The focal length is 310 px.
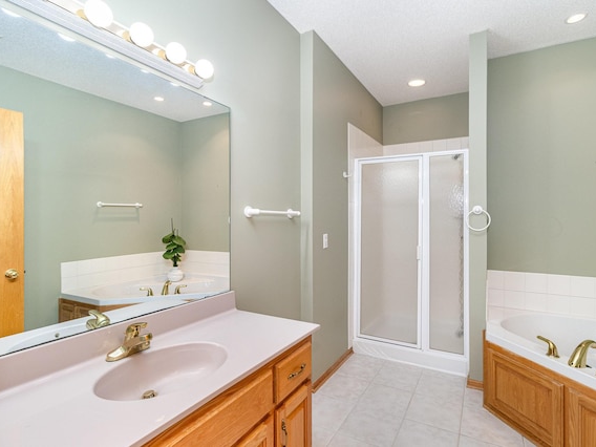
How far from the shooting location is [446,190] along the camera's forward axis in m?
2.72

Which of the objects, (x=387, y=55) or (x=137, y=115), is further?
(x=387, y=55)

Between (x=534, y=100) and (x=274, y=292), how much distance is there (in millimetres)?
2644

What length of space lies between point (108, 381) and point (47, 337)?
240 mm

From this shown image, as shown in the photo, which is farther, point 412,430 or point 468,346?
point 468,346

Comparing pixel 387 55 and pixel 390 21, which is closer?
pixel 390 21

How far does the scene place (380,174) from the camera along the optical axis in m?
3.02

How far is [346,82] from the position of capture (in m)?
2.88

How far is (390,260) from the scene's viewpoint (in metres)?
3.09

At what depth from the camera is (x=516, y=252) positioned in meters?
2.61

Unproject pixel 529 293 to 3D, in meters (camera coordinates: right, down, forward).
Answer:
(1.94, 0.59, 2.54)

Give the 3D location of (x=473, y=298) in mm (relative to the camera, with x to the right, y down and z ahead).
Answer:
(1350, 576, 2338)

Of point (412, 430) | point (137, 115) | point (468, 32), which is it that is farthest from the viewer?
point (468, 32)

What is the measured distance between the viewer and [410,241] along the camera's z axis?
2.94 metres

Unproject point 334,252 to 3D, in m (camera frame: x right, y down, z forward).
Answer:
(0.32, 0.25, 2.67)

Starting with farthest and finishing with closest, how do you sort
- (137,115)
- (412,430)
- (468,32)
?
1. (468,32)
2. (412,430)
3. (137,115)

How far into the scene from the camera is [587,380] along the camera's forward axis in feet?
4.89

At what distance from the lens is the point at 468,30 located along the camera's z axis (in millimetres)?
2319

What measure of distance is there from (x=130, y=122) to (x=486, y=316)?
2.62m

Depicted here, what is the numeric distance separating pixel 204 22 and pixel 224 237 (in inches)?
43.0

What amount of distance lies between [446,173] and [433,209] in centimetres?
33

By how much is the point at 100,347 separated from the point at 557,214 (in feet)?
10.4

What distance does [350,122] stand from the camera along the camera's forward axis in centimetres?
297
